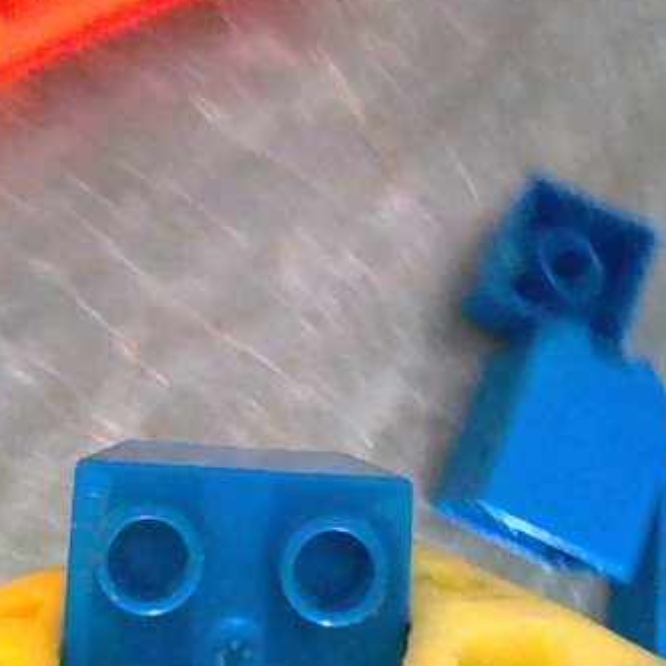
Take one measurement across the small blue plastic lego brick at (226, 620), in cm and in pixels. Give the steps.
Physical size ≈ 3.1 cm
Edge pixels: (66, 612), (407, 629)
Size in pixels = √((407 − 66)² + (629 − 612)²) = 341 px
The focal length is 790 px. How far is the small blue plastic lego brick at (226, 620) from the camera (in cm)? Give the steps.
Distance from the camera = focal length × physical size ÷ size in pixels = 790 × 3.1 ÷ 341 = 7.2 cm
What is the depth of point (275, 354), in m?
0.19
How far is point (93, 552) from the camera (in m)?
0.07
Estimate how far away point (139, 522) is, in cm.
7.0
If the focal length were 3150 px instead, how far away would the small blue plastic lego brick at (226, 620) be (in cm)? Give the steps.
Distance from the camera = focal length × physical size ÷ size in pixels = 3150 × 3.1 ÷ 341 = 28.6 cm
